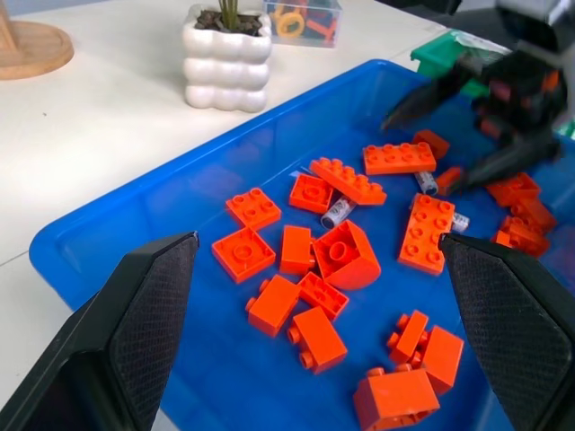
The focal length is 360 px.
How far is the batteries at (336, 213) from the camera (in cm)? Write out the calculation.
Real size: about 2.7 cm
Opposite edges: (324, 226), (349, 201)
Size in pixels = sqrt((349 - 324)^2 + (226 - 201)^2) = 35 px
Depth = focal length * real size / size in pixels = 360 * 2.7 / 35 = 27.8 cm
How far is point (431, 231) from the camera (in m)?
0.259
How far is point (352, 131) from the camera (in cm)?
36.1
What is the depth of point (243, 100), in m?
0.361
